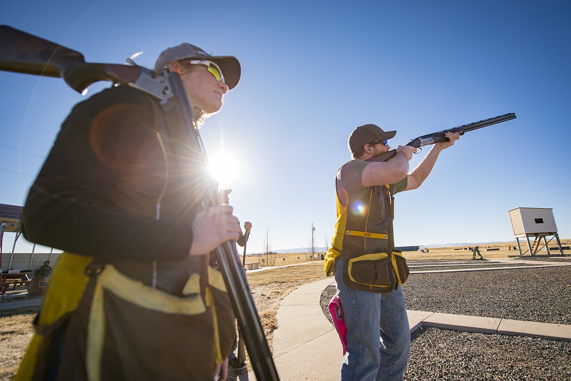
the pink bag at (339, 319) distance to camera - 54.6 in
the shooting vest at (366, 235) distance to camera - 56.2 in
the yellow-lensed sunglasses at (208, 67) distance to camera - 41.7 in
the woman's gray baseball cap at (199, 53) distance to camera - 41.2 in
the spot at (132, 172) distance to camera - 30.0 in
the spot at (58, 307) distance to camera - 26.2 in
